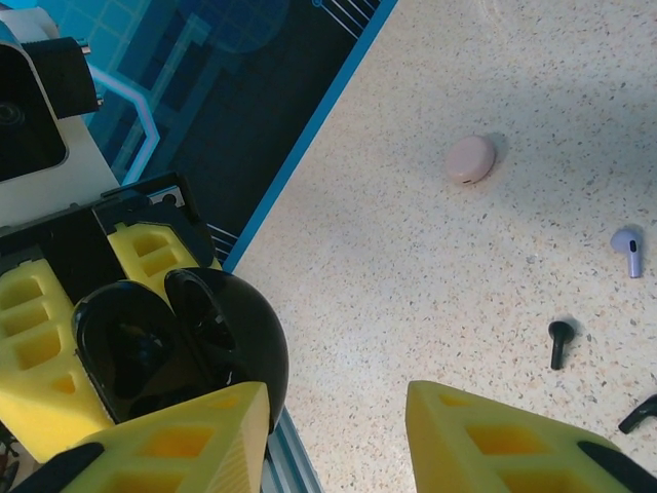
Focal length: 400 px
Estimate, in the real 3D scene, the distance from the closed pale pink round case seen at x=470, y=159 to the lavender earbud seen at x=628, y=248. Answer: The real-world distance between the closed pale pink round case and the lavender earbud is approximately 15.8 centimetres.
What's the camera's distance to the closed pale pink round case? Answer: The closed pale pink round case is at a depth of 37.4 centimetres.
From this photo, how wide is the closed pale pink round case? Answer: To fit around the closed pale pink round case, the fingers should spread 4.5 centimetres.
